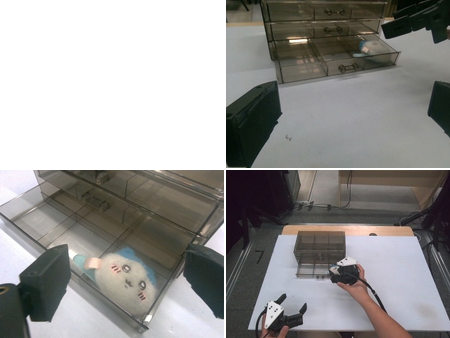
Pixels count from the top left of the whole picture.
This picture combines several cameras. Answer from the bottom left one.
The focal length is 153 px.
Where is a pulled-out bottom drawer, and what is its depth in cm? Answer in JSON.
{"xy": [56, 236], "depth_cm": 20.4}
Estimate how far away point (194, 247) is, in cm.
9.5
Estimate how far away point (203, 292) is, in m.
0.084
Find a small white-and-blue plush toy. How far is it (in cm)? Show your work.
Location: (128, 276)
Edges: (102, 292), (138, 258)
Apparent span = √((138 − 102)² + (292 − 258)²) = 50 px
Physical span ≈ 4.7 cm
Depth = focal length × physical span ÷ apparent span = 153 × 4.7 ÷ 50 = 14.4 cm
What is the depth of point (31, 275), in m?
0.065
